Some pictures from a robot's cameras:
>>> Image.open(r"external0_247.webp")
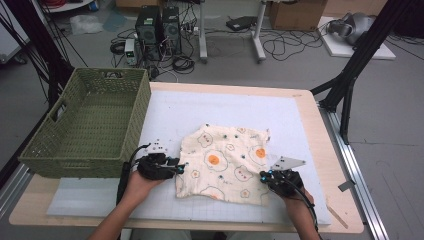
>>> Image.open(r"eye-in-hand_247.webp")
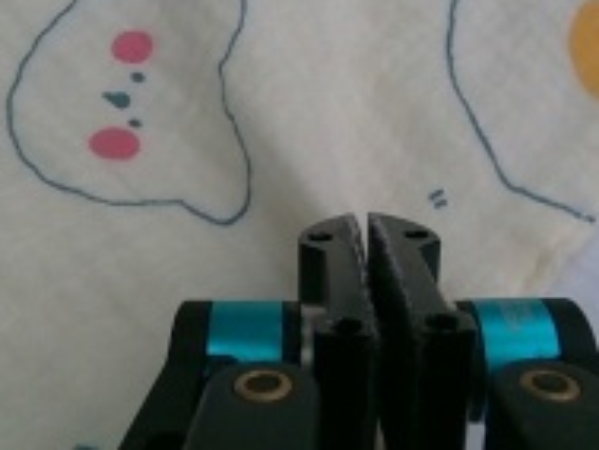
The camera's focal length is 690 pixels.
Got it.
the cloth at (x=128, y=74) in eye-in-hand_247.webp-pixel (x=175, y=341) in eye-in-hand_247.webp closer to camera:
pixel (x=175, y=341) in eye-in-hand_247.webp
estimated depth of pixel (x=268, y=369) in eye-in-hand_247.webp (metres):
0.072
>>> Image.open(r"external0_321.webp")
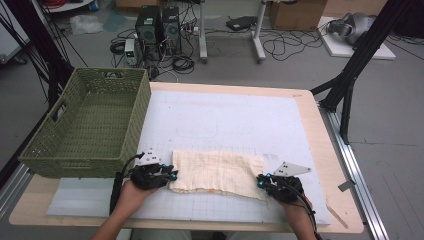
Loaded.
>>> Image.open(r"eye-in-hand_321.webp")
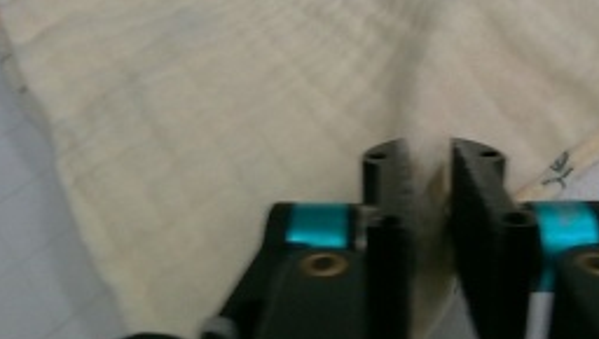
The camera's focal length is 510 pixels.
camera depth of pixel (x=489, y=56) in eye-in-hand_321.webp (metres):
0.119
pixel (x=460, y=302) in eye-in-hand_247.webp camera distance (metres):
0.083
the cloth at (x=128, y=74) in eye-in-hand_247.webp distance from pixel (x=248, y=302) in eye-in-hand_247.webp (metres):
0.070
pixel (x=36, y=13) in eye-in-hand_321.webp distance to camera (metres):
0.156
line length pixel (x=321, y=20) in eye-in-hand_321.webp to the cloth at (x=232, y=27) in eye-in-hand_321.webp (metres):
0.025
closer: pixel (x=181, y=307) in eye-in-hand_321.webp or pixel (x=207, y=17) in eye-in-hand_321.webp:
pixel (x=181, y=307) in eye-in-hand_321.webp
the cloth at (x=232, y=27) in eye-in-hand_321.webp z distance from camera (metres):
0.148
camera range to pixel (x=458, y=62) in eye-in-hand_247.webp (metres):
0.142
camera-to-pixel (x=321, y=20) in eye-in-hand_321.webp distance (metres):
0.143
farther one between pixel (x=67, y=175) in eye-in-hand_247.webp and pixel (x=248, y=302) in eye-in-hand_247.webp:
pixel (x=67, y=175) in eye-in-hand_247.webp
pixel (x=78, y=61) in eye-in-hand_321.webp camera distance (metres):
0.141
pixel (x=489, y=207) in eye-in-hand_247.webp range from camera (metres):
0.127
